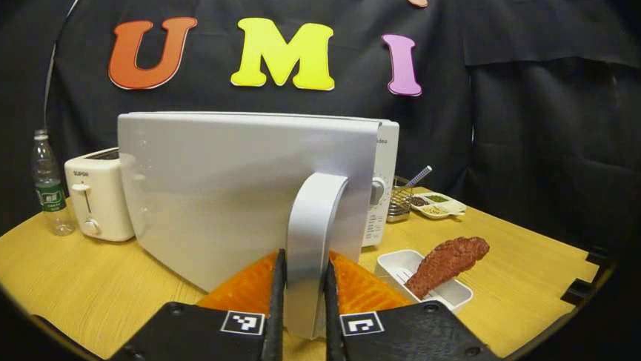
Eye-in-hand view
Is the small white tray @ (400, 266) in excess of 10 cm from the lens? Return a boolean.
True
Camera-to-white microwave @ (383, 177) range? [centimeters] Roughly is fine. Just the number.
34
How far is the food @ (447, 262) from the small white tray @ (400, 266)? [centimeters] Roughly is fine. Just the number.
8
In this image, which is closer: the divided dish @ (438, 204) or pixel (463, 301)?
pixel (463, 301)
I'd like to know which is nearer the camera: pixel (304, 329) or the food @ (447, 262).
pixel (304, 329)
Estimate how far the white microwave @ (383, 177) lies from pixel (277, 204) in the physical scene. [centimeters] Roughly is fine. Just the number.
24
